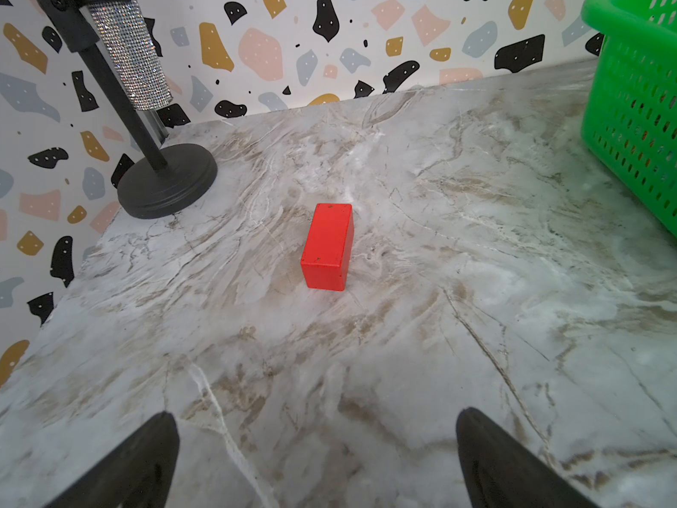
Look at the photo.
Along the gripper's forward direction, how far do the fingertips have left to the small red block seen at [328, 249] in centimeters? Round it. Close to 12 cm.
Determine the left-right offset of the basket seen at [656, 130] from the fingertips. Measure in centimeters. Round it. For the basket seen at [656, 130]: 21 cm right.
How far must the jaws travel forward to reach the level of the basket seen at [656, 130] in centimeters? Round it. About 13 cm.
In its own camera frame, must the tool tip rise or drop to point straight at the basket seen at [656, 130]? Needs to go up.
